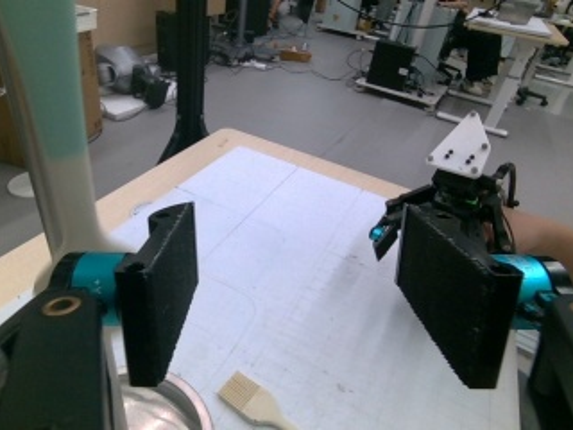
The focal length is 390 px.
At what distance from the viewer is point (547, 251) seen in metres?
0.452

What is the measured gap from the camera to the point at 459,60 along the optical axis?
12.733ft

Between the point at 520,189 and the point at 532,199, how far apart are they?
109mm

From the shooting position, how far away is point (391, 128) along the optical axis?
2759 millimetres

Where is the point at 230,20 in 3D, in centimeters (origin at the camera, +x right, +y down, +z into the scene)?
(-51.0, -174.7, 343.8)

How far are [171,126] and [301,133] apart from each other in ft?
2.627

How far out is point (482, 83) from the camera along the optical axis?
3791 mm

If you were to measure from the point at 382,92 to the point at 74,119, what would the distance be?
343.7cm

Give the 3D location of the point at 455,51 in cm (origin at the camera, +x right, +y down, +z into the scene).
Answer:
(163.4, -159.1, 385.1)

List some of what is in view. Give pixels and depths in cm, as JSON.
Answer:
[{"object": "spatula", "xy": [47, 135], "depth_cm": 13.2}]

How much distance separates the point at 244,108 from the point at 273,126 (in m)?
0.315

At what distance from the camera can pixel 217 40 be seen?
3.433m

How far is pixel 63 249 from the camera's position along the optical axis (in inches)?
6.27

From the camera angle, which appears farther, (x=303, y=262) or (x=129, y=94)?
(x=129, y=94)

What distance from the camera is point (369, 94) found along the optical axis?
3.327m

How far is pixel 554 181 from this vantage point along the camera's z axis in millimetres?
2455

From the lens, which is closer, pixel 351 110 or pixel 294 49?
pixel 351 110

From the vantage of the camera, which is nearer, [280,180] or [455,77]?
[280,180]
